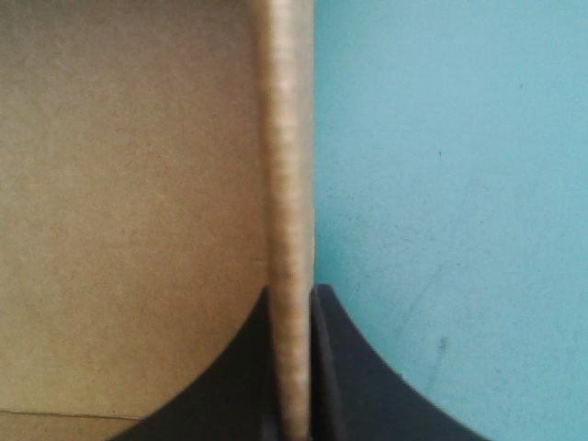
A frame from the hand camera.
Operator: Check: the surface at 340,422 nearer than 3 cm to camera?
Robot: No.
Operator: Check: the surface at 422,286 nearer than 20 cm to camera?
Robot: No.
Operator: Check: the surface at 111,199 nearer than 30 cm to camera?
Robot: Yes.
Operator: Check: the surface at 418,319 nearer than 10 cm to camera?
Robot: No.
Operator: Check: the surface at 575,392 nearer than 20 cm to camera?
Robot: No.
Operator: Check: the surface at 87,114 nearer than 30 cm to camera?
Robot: Yes.
